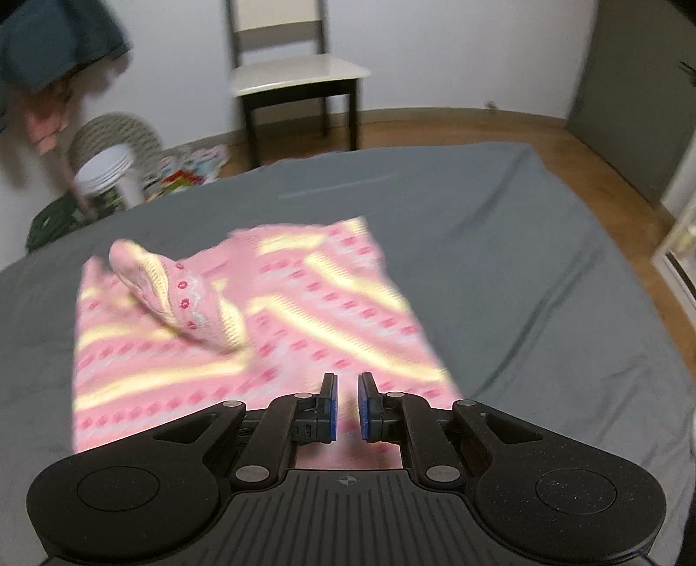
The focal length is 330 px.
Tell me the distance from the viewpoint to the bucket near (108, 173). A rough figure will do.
Looks like 87 cm.
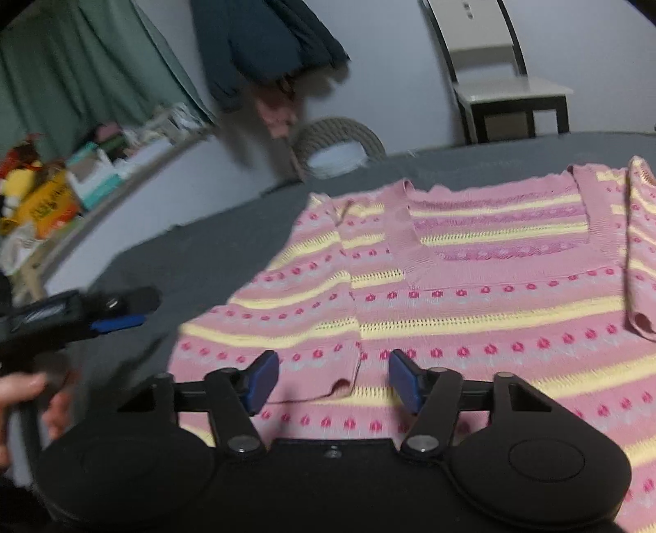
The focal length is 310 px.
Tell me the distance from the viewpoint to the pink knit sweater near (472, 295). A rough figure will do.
Looks like 19 cm.
